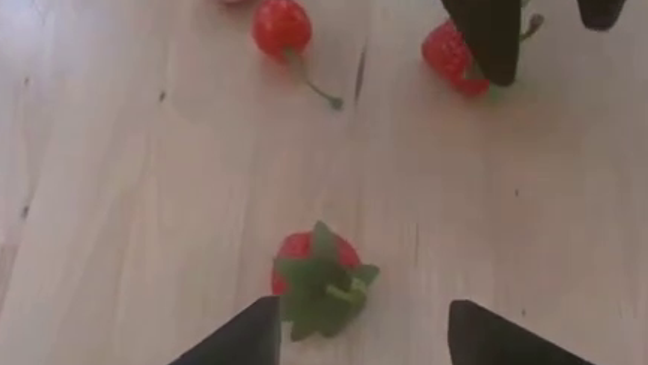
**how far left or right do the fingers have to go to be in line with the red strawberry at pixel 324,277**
Left by 1.0 cm

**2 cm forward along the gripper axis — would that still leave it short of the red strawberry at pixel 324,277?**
Yes

